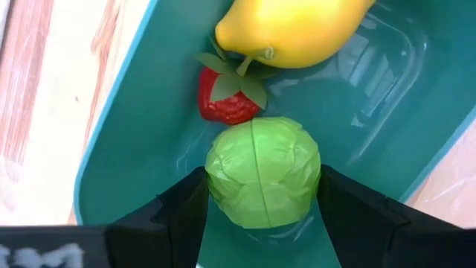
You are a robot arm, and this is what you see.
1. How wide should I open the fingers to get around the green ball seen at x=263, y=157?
Approx. 42 mm
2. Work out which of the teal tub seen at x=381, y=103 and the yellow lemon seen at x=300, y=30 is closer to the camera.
The yellow lemon
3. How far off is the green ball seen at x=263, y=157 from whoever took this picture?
Approx. 86 mm
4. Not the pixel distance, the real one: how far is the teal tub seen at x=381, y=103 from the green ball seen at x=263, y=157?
Approx. 70 mm
